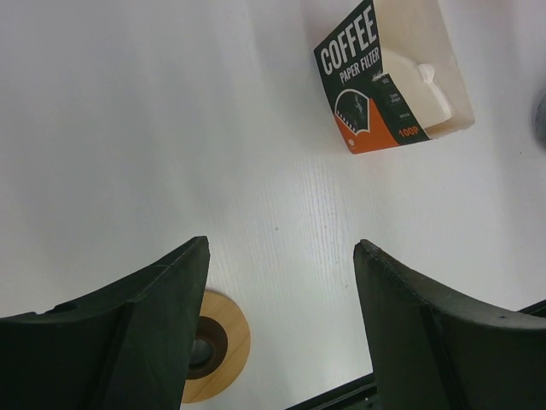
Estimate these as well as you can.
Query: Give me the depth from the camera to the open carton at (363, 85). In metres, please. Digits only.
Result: 0.314
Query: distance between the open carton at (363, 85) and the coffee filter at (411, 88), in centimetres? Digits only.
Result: 4.6
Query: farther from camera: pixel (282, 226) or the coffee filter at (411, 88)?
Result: pixel (282, 226)
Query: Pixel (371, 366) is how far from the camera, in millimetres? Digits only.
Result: 435
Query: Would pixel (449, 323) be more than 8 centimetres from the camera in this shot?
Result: no
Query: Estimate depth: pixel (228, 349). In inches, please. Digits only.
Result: 14.2
